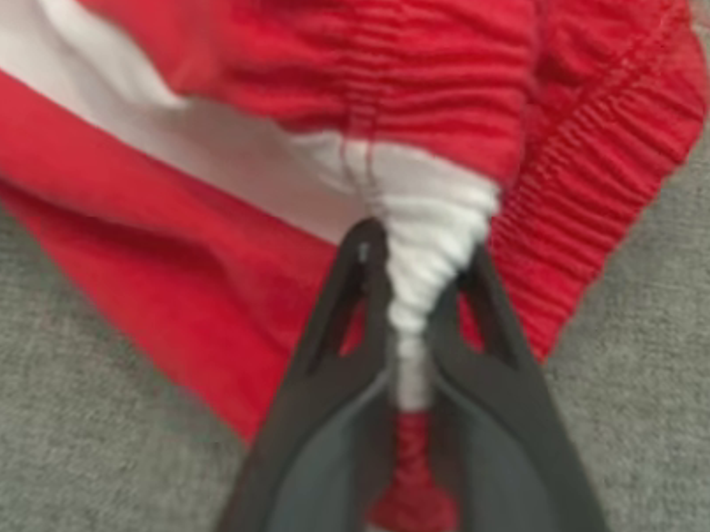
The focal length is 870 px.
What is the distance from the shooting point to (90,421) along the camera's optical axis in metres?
0.134

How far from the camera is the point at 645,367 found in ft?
0.434

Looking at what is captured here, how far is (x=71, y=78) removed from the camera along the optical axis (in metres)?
0.128

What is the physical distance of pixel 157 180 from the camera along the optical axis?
0.124 metres

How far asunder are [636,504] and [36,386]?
91 millimetres

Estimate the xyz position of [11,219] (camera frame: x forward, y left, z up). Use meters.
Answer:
(0.148, 0.058, 0.008)

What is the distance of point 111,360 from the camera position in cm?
13.8

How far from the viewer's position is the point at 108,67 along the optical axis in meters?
0.119

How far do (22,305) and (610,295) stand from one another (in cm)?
9.3

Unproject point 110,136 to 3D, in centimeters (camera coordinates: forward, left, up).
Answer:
(12.7, 3.6, 1.9)

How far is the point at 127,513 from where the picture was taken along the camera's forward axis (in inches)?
5.08

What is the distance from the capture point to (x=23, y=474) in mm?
132

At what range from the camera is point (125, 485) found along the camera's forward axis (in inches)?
5.14

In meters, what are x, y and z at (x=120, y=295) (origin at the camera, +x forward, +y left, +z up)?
(0.132, 0.035, -0.004)
